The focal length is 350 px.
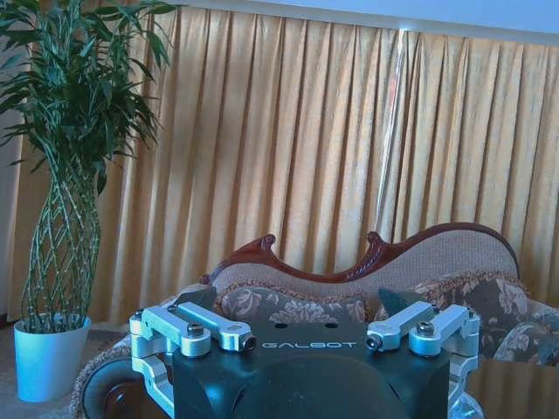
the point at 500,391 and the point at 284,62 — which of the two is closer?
the point at 500,391

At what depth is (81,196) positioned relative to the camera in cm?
173.5

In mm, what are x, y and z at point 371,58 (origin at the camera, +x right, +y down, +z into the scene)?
(621, -1069, 2350)

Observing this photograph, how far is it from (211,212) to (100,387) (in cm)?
154.3

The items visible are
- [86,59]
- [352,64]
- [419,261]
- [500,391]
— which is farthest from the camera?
[352,64]

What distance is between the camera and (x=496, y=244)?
5.959 ft

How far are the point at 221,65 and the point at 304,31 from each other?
0.617 m

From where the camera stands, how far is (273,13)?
2.317 metres

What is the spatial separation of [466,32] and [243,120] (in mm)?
1632

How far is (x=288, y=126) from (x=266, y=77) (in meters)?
0.370

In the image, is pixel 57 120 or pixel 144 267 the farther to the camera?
pixel 144 267

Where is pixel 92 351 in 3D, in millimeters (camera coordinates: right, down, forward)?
(-1186, 860, 2141)

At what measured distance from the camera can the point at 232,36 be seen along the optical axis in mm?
2357

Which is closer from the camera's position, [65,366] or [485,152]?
[65,366]

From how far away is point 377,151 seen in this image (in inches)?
92.90

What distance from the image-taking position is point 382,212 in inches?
93.19

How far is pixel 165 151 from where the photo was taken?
237.7cm

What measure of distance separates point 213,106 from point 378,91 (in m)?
1.140

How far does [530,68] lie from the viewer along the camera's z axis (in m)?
2.378

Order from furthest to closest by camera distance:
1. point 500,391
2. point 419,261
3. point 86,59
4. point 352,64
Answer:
1. point 352,64
2. point 419,261
3. point 86,59
4. point 500,391

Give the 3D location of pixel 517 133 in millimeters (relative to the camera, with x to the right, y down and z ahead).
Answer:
(1648, -568, 2380)

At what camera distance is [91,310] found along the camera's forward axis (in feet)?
7.861

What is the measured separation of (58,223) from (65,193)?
152mm
